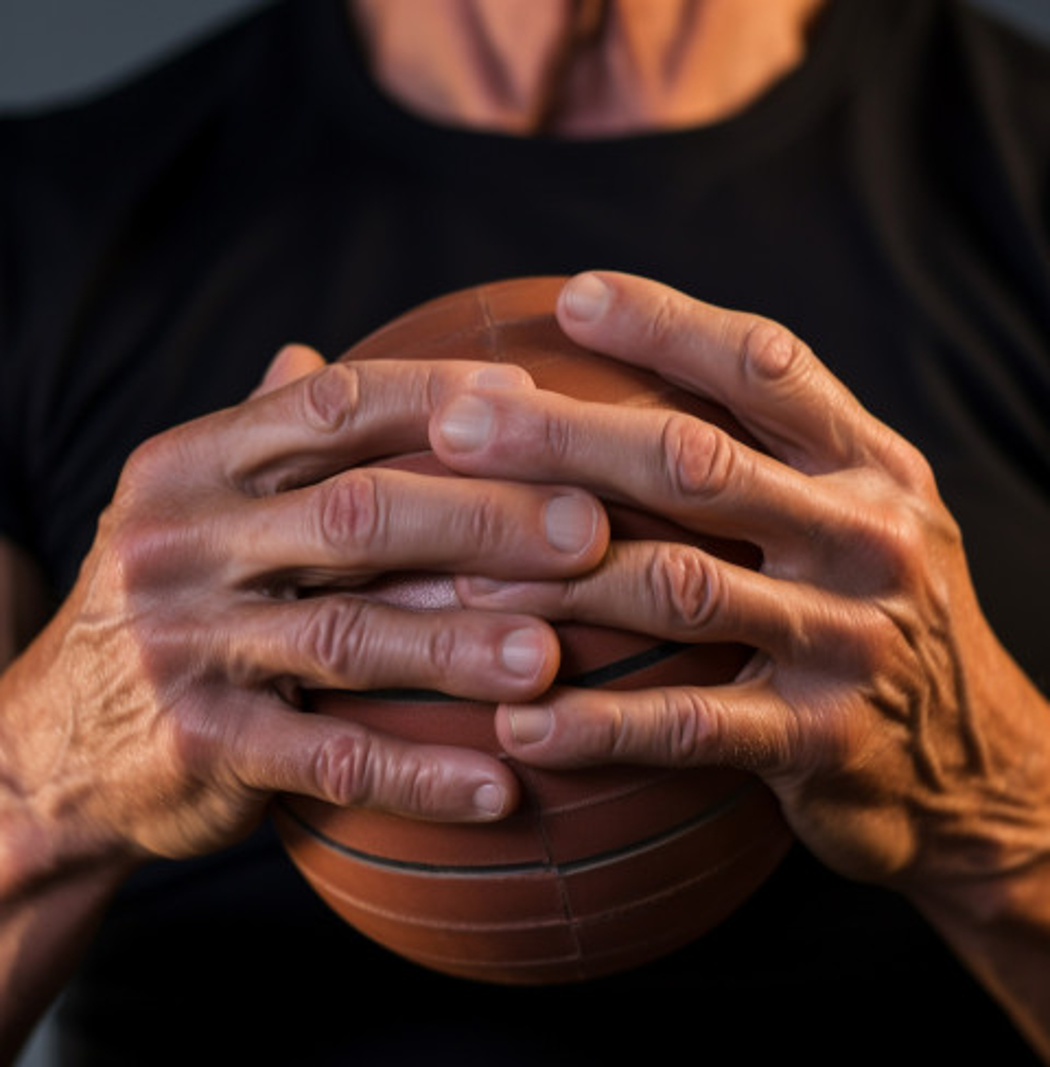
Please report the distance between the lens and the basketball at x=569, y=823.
62.2 centimeters.
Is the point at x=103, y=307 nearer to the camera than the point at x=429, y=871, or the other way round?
The point at x=429, y=871.
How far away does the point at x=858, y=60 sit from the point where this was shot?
83.8 centimeters.
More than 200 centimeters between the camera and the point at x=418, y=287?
Nope.
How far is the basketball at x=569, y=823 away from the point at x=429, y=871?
4.3 centimeters.
